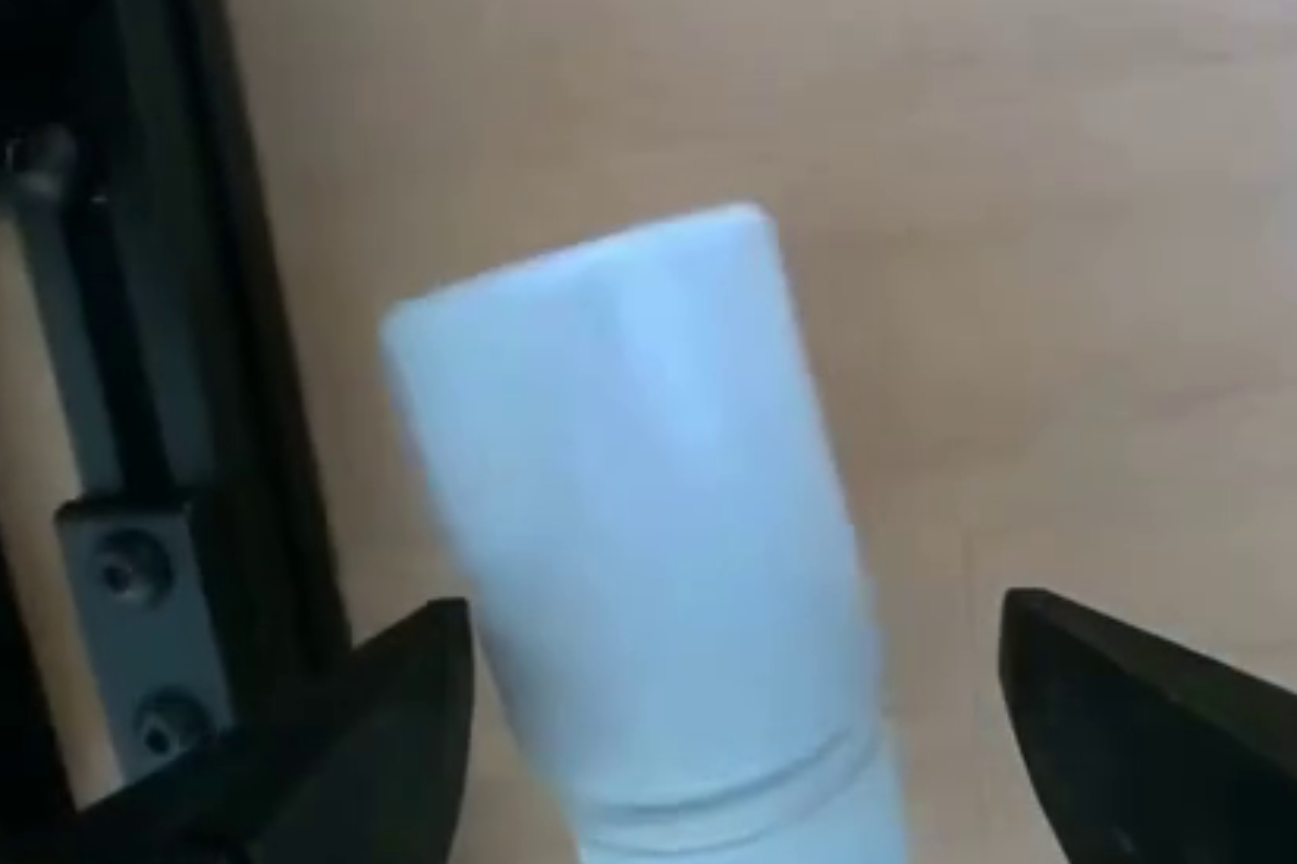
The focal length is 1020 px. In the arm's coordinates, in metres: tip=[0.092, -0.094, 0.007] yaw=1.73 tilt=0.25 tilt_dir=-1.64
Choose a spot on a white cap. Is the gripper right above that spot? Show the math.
White cap: at (598, 369)
Going straight down, the gripper lands at: (731, 625)
Gap right in the picture ≈ -0.009 m
Gap up in the picture ≈ 0.032 m
Picture right, in the arm's axes = (cos(yaw), sin(yaw)) = (cos(1.73), sin(1.73)) = (-0.159, 0.987)
Picture up, in the arm's axes = (-sin(yaw), cos(yaw)) = (-0.987, -0.159)
Move = gap right × picture right + gap up × picture up = -0.009 × (-0.159, 0.987) + 0.032 × (-0.987, -0.159) = (-0.030, -0.014) m
Target = tip + move = (0.092, -0.094) + (-0.030, -0.014) = (0.062, -0.108) m
Length of the move = √((-0.030)² + (-0.014)²) = 0.033 m
Lined up (within 0.02 m)? 0.033 ≥ 0.02, so no
